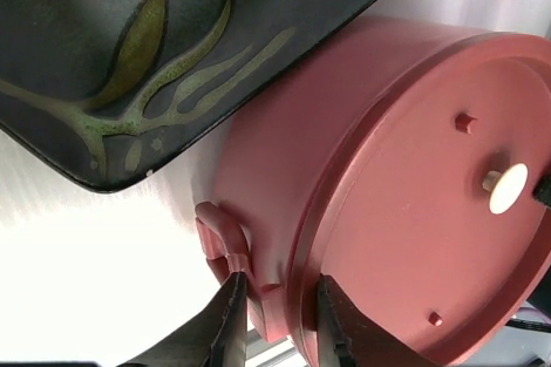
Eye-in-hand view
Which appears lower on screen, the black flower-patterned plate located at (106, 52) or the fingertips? The fingertips
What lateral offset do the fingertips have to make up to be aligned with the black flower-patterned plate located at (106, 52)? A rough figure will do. Left 5 centimetres
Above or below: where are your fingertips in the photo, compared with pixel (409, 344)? Above
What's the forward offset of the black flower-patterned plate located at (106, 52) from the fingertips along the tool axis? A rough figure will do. 4 centimetres
